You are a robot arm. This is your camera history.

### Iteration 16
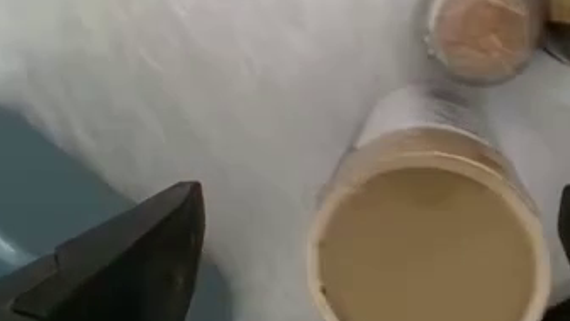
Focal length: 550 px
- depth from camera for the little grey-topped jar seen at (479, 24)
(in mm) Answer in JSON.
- {"answer_mm": 162}
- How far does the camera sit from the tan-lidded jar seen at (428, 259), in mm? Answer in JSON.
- {"answer_mm": 139}
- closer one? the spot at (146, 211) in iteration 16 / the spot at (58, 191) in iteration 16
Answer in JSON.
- {"answer": "spot at (146, 211) in iteration 16"}

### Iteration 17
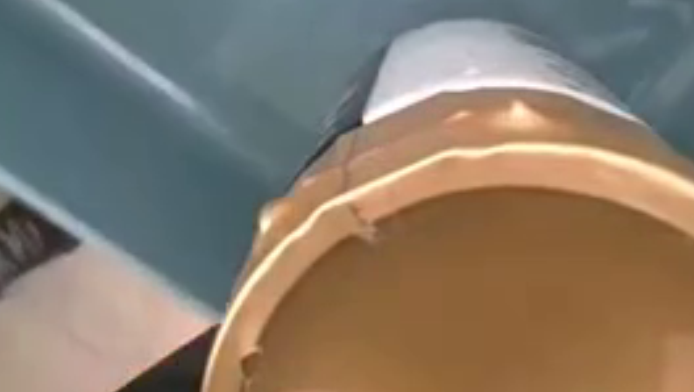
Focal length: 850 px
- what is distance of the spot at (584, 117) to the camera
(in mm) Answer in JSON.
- {"answer_mm": 89}
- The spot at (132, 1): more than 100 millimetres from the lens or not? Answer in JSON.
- {"answer": true}

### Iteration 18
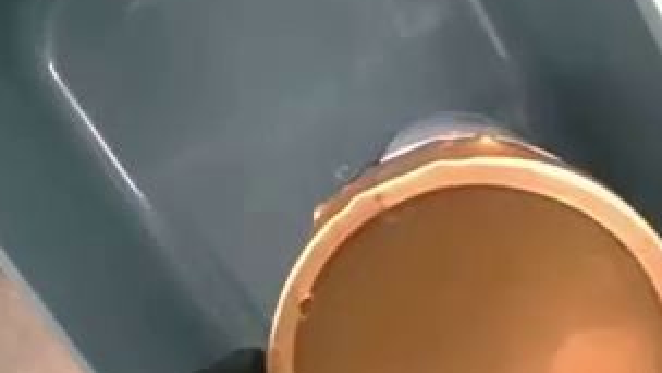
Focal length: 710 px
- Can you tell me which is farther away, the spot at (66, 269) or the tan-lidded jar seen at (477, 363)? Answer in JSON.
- {"answer": "spot at (66, 269)"}
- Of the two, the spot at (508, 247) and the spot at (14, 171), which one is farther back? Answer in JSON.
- {"answer": "spot at (14, 171)"}
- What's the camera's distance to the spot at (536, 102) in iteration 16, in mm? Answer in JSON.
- {"answer_mm": 218}
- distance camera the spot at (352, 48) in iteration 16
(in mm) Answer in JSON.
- {"answer_mm": 229}

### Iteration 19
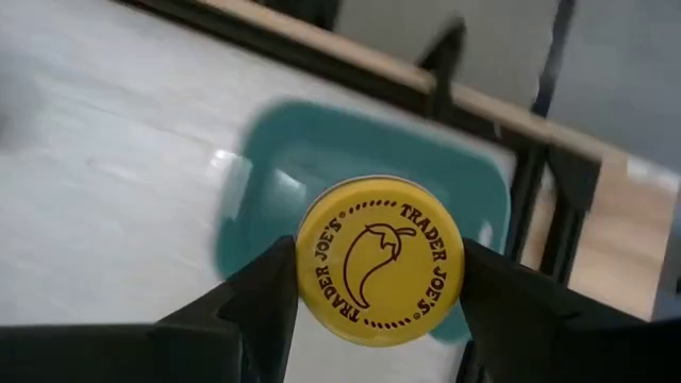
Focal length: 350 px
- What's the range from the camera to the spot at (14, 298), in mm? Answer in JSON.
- {"answer_mm": 274}
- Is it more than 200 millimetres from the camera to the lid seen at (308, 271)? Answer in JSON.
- {"answer": false}
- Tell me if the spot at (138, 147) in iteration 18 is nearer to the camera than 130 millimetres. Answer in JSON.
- {"answer": false}

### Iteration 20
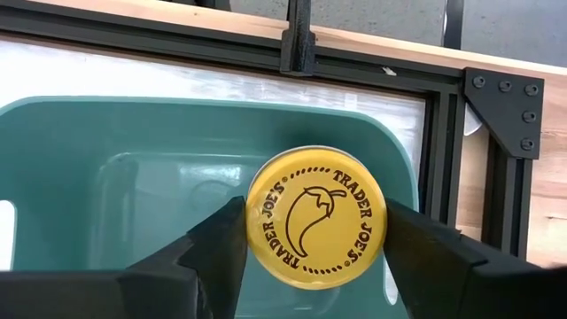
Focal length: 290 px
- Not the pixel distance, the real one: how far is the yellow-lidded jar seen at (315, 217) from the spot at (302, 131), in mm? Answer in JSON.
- {"answer_mm": 71}
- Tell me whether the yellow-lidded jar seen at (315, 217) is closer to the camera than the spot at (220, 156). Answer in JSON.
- {"answer": true}
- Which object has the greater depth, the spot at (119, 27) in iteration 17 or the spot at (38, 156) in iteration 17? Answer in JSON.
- {"answer": "spot at (119, 27) in iteration 17"}
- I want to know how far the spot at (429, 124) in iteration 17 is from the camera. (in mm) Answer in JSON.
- {"answer_mm": 88}
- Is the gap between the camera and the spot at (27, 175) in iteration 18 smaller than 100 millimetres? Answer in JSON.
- {"answer": false}
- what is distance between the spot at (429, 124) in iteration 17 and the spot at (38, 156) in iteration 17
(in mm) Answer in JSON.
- {"answer_mm": 114}
